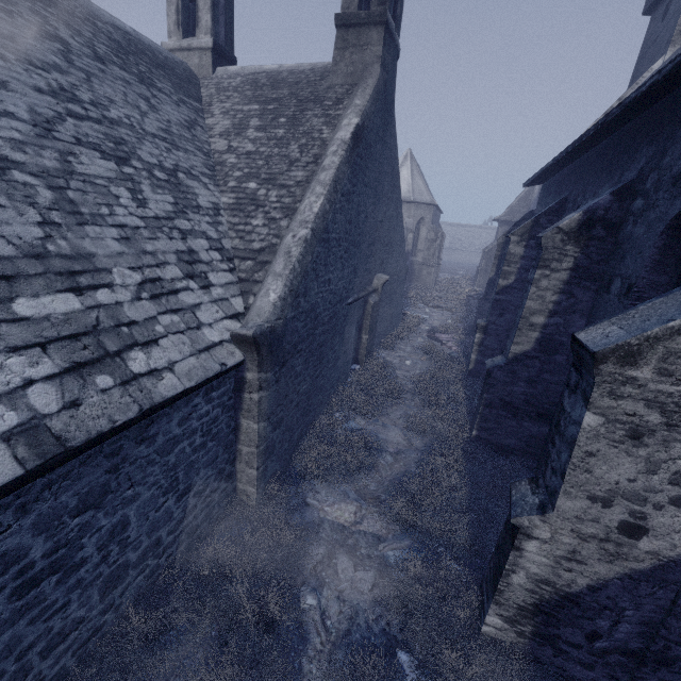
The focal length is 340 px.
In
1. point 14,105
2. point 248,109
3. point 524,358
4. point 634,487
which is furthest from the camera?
point 248,109

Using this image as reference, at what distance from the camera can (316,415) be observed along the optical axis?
823cm

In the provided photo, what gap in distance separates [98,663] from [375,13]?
12.6 m

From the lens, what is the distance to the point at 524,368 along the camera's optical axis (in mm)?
7098

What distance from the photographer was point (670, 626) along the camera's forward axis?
125 inches

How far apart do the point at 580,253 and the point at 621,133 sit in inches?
108

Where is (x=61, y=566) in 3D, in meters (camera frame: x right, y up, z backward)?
(-2.48, -2.01, -3.03)

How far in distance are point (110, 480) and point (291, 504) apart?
332 centimetres

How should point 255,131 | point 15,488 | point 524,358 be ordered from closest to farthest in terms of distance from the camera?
1. point 15,488
2. point 524,358
3. point 255,131

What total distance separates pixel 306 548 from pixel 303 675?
152 cm

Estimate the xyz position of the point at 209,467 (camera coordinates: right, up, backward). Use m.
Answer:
(-1.88, -1.82, -4.88)

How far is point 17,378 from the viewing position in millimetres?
2713

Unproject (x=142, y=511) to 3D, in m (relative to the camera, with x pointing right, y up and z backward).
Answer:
(-2.23, -1.92, -3.82)

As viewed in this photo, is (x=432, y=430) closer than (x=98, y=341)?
No

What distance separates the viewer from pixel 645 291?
496 centimetres

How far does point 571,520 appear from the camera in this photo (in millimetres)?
3285

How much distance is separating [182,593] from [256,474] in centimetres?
170

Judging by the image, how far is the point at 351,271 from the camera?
8.98 m

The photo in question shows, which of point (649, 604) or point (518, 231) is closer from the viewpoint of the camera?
point (649, 604)

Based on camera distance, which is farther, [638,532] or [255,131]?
[255,131]

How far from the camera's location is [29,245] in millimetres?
3414

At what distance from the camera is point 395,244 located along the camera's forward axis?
1362 centimetres

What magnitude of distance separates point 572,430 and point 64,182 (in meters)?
6.35
